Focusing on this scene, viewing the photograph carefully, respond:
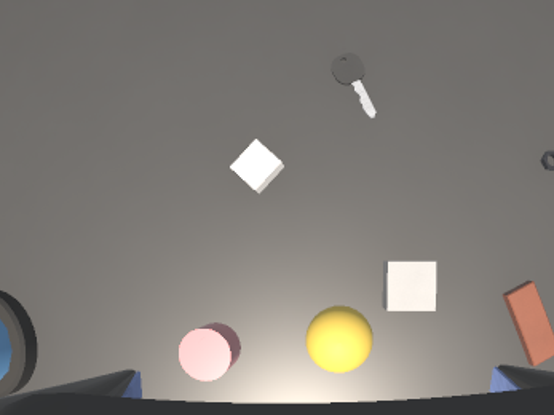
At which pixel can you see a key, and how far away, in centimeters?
(353, 77), 34.3 centimeters

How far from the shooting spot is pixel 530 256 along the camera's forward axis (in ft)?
1.04

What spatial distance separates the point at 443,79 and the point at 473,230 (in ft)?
0.36

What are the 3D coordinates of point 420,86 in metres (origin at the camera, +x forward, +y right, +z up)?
(0.340, 0.102, 0.086)

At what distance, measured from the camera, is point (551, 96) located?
0.33 metres

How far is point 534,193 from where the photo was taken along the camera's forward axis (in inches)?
12.68

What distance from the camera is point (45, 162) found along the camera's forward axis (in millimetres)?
369

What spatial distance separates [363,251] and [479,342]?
0.10 meters

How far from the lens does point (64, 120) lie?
0.37 m

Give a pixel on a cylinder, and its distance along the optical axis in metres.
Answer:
[209, 351], 0.304 metres

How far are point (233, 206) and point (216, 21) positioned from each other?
14.4cm

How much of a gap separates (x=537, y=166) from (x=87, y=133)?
0.34 m

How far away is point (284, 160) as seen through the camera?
346mm

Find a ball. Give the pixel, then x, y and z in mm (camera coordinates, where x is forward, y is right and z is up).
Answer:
(339,339), at (286, 37, -77)

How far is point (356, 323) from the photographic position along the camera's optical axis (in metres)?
0.29

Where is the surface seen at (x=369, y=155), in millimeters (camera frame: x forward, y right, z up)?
(339, 64, 36)

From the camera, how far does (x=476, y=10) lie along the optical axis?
34.2cm

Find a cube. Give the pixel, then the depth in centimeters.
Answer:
[409,284], 29.6 centimeters

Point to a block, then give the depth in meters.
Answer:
[257, 166], 0.328 meters
